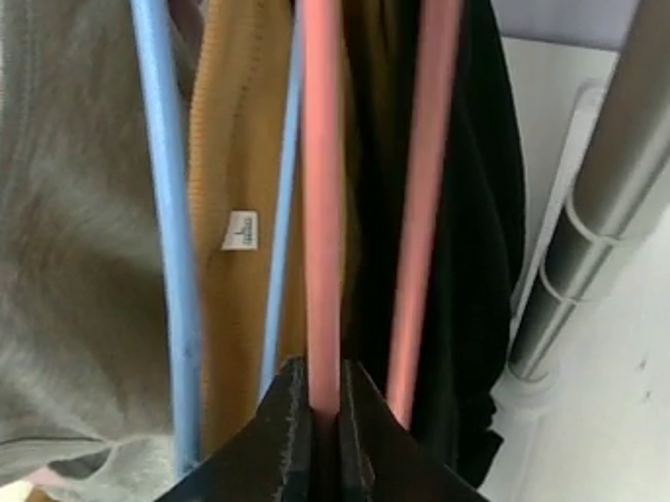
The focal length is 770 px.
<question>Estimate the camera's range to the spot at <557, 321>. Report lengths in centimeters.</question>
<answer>25.8 cm.</answer>
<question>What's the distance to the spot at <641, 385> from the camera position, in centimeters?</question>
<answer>45.9 cm.</answer>
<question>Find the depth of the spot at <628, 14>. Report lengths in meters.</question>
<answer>0.480 m.</answer>
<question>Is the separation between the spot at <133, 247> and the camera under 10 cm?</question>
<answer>No.</answer>
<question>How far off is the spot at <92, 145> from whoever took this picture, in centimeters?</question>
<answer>23.6 cm.</answer>
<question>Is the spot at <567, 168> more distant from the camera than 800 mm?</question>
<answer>No.</answer>
